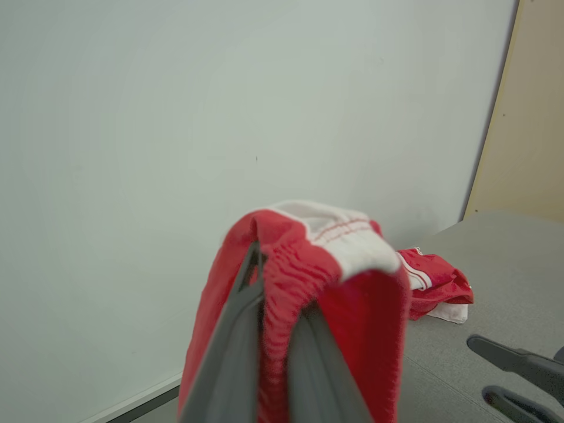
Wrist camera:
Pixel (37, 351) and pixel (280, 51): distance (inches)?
About 30 in apart.
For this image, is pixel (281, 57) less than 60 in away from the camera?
yes
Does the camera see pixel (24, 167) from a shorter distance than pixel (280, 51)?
yes
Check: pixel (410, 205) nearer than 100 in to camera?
yes
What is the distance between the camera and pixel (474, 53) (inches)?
Close to 45 in.
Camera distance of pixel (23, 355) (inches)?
Somewhere near 18 in.
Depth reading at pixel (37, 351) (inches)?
It's 18 in away.
